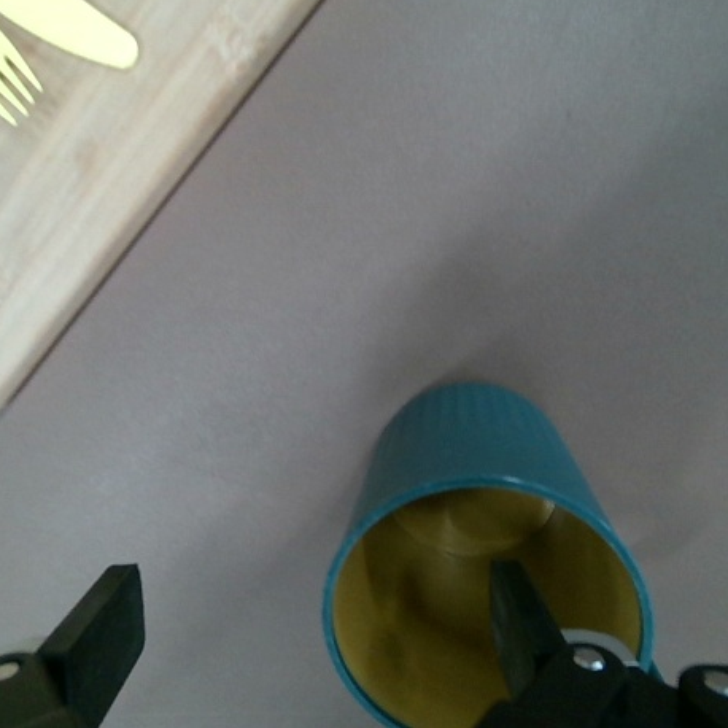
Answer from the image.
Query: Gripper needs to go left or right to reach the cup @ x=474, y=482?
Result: right
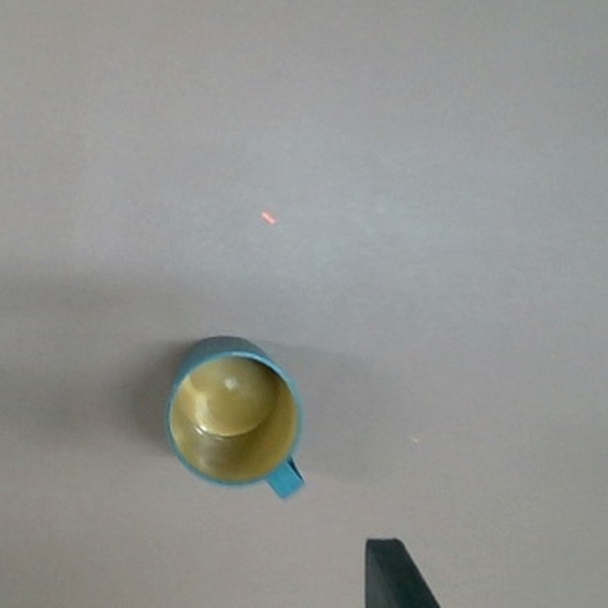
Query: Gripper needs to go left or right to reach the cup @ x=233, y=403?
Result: right
